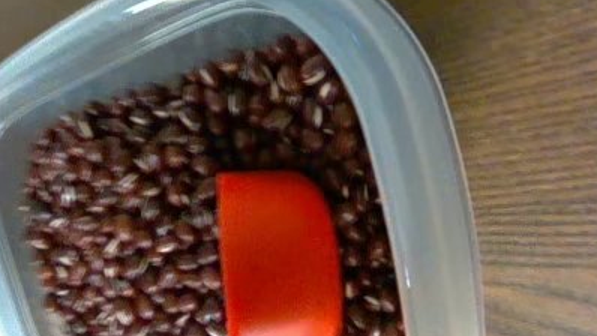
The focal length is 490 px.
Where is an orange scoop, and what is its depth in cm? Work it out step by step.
Location: (276, 231)
Edges: (223, 278), (339, 268)
Span in the image = √((339 - 223)² + (278 - 268)²) = 116 px
Physical span ≈ 2.8 cm
Depth = focal length · physical span / span in the image = 490 · 2.8 / 116 = 11.8 cm
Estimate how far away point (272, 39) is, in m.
0.113
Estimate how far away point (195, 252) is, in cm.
14.0
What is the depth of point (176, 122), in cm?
13.5
